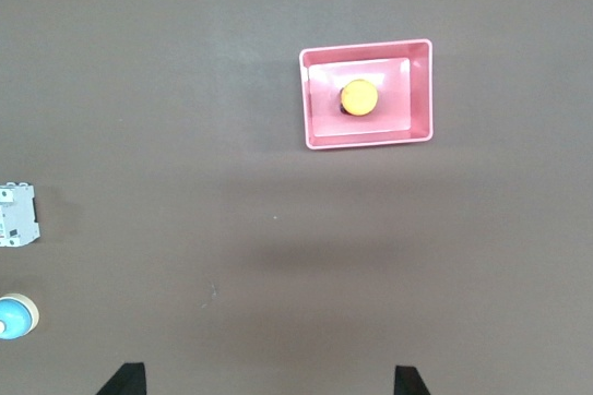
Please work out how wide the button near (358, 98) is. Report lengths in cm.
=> 4.1 centimetres, roughly.
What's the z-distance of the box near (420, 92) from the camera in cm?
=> Its depth is about 49.4 centimetres.
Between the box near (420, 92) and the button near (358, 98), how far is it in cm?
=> I get 8.9 centimetres.
